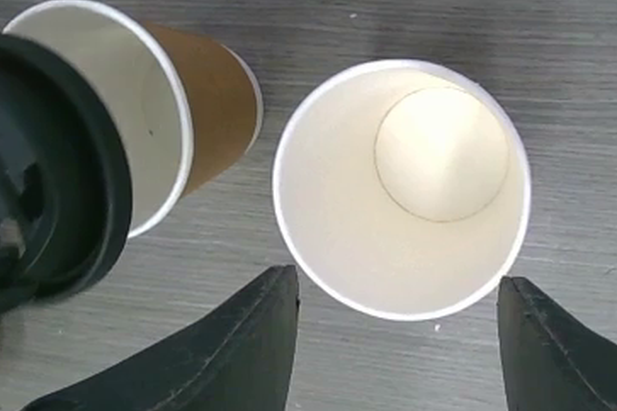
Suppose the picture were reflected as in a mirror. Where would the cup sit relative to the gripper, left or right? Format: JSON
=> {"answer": "right"}
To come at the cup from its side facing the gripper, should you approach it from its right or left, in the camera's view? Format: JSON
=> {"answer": "right"}
